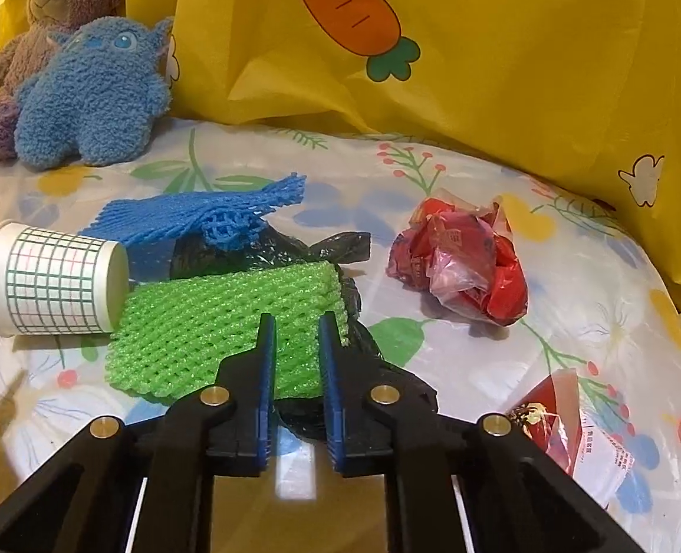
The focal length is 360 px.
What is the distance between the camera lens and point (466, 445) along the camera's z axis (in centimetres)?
7.5

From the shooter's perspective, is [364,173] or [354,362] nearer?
[354,362]

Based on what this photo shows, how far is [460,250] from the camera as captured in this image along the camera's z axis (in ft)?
0.655

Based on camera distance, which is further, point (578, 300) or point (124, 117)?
point (124, 117)

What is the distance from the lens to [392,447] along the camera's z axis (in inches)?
2.80

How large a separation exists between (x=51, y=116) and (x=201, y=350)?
0.327 metres

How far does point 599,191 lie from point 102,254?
423mm

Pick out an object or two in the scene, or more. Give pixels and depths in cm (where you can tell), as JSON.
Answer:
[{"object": "black bag", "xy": [299, 244], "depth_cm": 19.0}, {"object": "green foam net", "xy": [216, 323]}]

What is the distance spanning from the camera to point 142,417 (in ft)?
0.484

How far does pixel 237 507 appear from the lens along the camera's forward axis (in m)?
0.128

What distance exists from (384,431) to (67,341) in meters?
0.187

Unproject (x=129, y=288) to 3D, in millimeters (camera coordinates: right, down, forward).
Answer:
(-112, 9, 172)

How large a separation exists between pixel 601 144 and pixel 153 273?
14.69 inches

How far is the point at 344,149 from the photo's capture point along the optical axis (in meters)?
0.352

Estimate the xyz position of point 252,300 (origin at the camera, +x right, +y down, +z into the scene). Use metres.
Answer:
(-0.035, 0.010, 0.140)

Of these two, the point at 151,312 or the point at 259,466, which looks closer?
the point at 259,466

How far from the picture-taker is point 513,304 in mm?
188

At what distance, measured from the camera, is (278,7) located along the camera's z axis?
295mm
